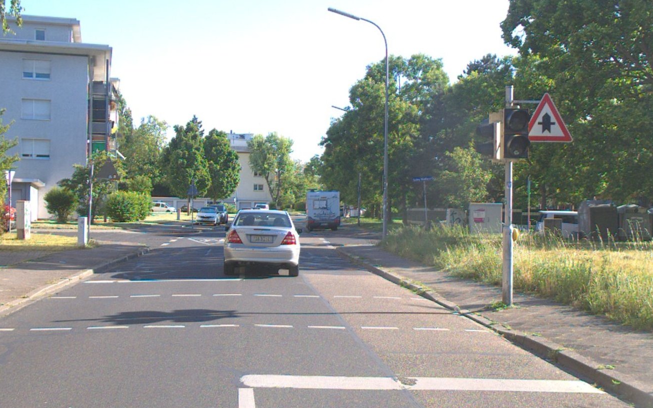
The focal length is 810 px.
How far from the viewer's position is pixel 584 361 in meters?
8.28

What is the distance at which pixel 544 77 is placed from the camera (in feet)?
110

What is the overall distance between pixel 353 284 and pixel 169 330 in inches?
280

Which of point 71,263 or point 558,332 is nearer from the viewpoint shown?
point 558,332

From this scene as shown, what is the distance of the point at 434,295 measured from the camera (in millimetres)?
14740

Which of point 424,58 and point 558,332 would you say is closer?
point 558,332

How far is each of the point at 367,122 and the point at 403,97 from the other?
3.17 meters

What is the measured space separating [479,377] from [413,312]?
184 inches

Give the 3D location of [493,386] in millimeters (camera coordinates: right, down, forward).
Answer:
(1505, 1571, 7264)

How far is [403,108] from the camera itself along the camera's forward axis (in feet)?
173

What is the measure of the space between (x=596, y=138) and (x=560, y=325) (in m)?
16.6

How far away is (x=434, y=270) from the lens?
19737mm

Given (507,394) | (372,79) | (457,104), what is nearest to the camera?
(507,394)

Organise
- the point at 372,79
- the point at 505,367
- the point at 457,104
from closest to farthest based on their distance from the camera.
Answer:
the point at 505,367 → the point at 457,104 → the point at 372,79

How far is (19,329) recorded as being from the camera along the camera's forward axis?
1021 cm

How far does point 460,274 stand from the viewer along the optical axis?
1801cm

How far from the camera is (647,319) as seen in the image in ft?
33.8

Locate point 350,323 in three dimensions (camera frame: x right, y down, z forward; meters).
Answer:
(0.33, 1.55, 10.99)

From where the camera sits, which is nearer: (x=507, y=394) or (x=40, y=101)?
(x=507, y=394)

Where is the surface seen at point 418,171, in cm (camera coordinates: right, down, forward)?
(559, -187, 4898)

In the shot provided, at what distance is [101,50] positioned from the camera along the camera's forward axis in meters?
58.2

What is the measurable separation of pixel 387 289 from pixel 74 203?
41.0 m

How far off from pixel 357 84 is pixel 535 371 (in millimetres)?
47095
